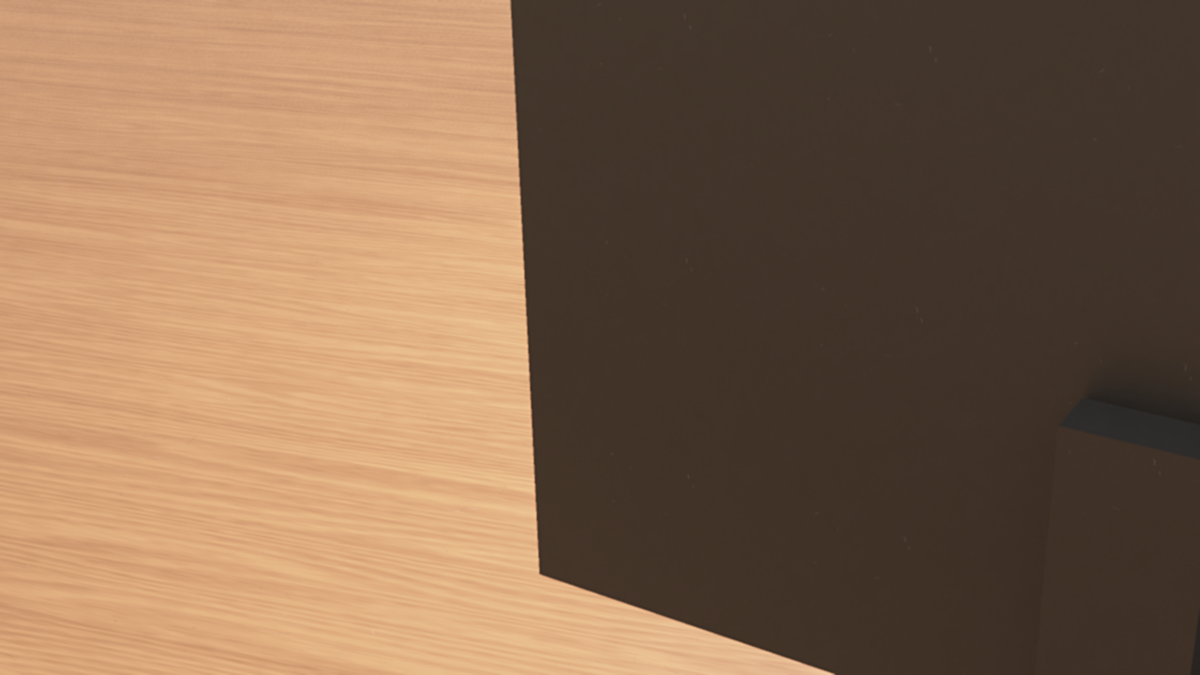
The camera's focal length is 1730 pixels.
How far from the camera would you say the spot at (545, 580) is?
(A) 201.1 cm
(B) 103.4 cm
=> (B) 103.4 cm
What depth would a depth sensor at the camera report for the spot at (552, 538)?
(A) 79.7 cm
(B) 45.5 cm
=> (A) 79.7 cm
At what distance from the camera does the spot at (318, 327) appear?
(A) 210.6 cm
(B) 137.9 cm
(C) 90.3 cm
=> (B) 137.9 cm
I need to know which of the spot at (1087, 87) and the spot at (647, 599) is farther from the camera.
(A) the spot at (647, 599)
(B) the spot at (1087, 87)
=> (A) the spot at (647, 599)
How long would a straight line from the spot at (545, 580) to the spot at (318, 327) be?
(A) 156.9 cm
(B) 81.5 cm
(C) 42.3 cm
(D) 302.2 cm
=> (C) 42.3 cm
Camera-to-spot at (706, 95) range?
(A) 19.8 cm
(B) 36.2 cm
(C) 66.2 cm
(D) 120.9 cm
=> (C) 66.2 cm
